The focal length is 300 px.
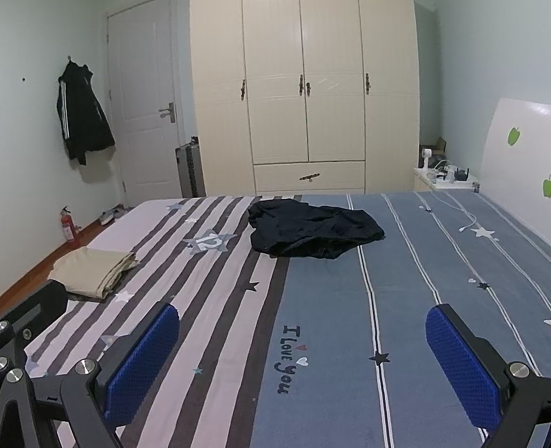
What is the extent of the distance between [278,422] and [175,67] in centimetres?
278.1

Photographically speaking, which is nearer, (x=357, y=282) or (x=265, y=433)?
(x=265, y=433)

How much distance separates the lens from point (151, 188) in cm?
287.0

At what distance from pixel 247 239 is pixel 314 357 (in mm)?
609

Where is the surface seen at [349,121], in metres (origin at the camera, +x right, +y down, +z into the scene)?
(0.488, -0.685, 1.839)

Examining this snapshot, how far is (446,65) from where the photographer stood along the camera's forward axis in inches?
70.75

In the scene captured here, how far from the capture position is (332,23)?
158.3 cm

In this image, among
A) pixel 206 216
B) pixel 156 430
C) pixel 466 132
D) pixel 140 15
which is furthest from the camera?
pixel 140 15

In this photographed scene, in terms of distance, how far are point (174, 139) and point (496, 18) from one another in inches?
107.63

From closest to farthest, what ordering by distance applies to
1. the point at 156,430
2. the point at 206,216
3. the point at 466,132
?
the point at 156,430 < the point at 206,216 < the point at 466,132

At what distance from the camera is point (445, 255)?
0.842 meters

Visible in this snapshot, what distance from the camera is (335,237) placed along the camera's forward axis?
946 mm

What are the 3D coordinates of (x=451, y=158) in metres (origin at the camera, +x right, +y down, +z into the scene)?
(1.370, -0.513, 1.968)

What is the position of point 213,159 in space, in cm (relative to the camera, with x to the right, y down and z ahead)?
(-45.9, -46.7, 208.6)

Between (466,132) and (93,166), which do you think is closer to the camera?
(466,132)

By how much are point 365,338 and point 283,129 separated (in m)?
1.611

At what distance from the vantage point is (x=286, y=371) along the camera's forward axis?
0.539 meters

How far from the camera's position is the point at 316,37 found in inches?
64.67

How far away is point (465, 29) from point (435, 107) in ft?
2.790

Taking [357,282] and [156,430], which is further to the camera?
[357,282]

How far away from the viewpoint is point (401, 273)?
31.31 inches

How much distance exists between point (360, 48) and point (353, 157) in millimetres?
759

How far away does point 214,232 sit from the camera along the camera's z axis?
1.174m
